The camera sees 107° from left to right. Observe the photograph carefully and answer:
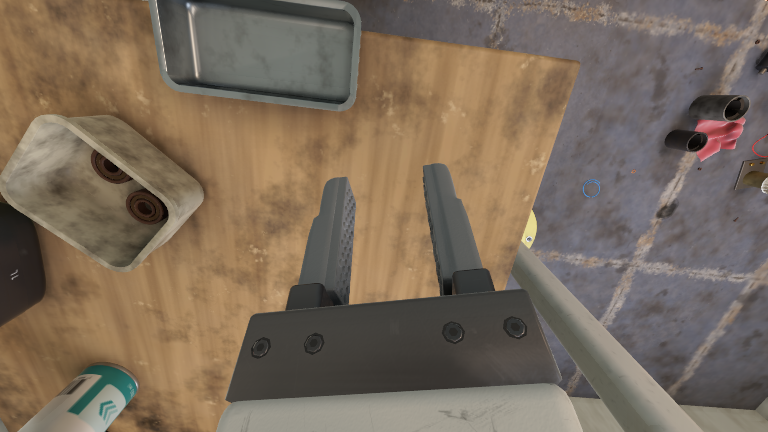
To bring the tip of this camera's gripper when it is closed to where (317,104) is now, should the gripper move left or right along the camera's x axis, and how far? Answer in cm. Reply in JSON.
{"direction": "left", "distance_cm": 4.9}

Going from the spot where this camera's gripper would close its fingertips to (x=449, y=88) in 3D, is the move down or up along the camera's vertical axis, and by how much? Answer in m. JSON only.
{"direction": "up", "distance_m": 0.090}

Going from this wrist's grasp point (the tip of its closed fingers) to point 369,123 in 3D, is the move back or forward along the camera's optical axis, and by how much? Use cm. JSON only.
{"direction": "forward", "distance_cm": 11.6}

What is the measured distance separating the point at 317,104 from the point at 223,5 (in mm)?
98

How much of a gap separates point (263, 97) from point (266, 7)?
62mm

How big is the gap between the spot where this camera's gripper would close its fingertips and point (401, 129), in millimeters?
133

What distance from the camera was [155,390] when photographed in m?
0.369

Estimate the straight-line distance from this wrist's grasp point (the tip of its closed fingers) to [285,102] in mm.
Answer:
124

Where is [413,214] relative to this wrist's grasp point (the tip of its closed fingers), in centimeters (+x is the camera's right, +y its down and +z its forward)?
(2.7, 1.2, 14.9)

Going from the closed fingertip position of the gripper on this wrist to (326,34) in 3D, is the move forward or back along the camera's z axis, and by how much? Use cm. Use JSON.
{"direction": "forward", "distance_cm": 8.8}

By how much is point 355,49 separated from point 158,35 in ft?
0.422

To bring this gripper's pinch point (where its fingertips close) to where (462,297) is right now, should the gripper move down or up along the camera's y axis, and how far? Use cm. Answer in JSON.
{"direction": "down", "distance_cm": 3.3}

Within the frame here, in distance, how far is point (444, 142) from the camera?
0.252 metres

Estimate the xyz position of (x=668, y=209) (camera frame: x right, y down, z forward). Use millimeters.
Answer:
(1211, -28, 1233)

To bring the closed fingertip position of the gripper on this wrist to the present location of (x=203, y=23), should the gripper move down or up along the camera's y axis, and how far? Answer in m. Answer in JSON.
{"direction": "up", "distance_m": 0.128}

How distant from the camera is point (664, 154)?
114.3cm

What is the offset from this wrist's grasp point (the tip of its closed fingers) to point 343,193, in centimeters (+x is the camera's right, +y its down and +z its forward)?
(-1.8, 0.5, -1.2)

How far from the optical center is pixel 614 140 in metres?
1.120

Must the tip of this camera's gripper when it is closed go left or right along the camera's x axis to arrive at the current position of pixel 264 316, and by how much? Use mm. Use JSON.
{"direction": "left", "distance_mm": 32}

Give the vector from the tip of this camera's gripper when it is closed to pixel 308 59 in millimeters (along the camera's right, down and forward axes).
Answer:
(-60, -107, 94)
